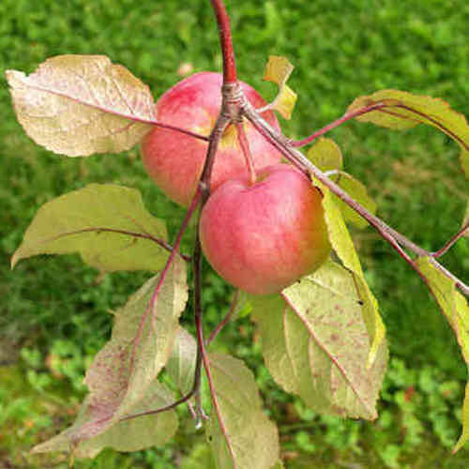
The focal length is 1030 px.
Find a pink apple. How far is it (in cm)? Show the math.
Location: (190, 151)
Opposite edges: (146, 171), (263, 99)
Span in the image = sqrt((263 - 146)^2 + (171 - 99)^2) = 137 px
Actual span: about 6.9 cm
Depth = focal length * actual span / span in the image = 1030 * 6.9 / 137 = 51.9 cm
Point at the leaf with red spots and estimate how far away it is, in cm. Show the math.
Location: (323, 344)
Opposite edges: (293, 286), (360, 417)
Span in the image = sqrt((360 - 293)^2 + (417 - 286)^2) = 147 px
Actual span: about 8.1 cm
Depth = focal length * actual span / span in the image = 1030 * 8.1 / 147 = 56.8 cm
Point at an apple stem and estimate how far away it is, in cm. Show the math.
Location: (246, 151)
Opposite edges: (238, 122), (254, 182)
Span in the image = sqrt((254 - 238)^2 + (182 - 122)^2) = 62 px
Actual span: about 3.0 cm
Depth = focal length * actual span / span in the image = 1030 * 3.0 / 62 = 49.8 cm
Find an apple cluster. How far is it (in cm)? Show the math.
Location: (237, 204)
Opposite edges: (168, 91), (299, 277)
Span in the image = sqrt((299 - 168)^2 + (277 - 91)^2) = 228 px
Actual span: about 10.7 cm
Depth = focal length * actual span / span in the image = 1030 * 10.7 / 228 = 48.3 cm
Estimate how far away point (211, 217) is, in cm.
48.4
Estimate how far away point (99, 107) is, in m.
0.51
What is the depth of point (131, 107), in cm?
51.7
